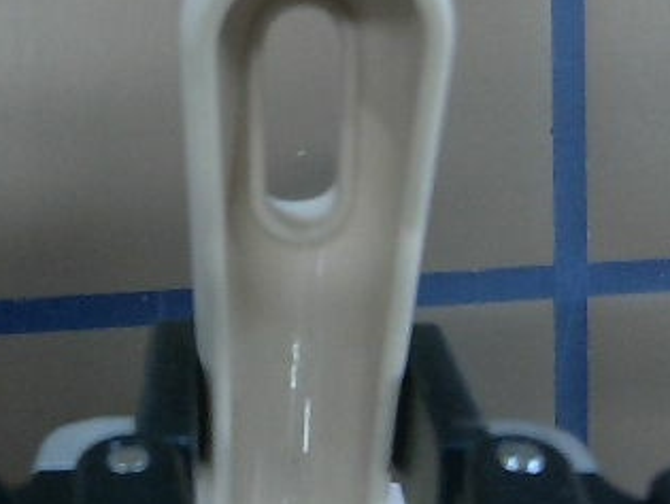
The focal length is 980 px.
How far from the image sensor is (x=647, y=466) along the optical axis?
303 millimetres

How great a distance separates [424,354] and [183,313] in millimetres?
133

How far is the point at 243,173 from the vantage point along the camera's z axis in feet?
0.486

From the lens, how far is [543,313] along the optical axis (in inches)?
11.70

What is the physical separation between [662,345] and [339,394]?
0.167 meters

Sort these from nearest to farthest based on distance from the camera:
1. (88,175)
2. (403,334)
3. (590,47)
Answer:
(403,334)
(88,175)
(590,47)

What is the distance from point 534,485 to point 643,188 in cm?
20.0

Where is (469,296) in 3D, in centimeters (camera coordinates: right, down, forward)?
(3.8, 1.2, 29.2)

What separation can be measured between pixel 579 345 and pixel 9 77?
179 mm

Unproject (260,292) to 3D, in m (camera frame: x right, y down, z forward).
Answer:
(-0.012, 0.006, 0.158)

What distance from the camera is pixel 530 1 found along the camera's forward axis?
279 millimetres

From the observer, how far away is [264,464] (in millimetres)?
171

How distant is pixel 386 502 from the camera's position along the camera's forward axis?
16.7cm

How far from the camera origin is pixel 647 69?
28.7cm

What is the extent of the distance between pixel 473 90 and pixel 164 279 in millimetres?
101

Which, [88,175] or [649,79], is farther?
[649,79]

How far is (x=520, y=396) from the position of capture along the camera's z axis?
0.295 metres

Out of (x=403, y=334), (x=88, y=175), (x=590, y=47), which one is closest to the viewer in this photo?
(x=403, y=334)

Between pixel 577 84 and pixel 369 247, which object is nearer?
pixel 369 247

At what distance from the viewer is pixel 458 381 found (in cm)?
14.2

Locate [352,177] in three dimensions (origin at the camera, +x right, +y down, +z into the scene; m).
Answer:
(0.003, -0.011, 0.152)

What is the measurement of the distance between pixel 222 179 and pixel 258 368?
1.50 inches

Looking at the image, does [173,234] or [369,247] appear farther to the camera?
[173,234]
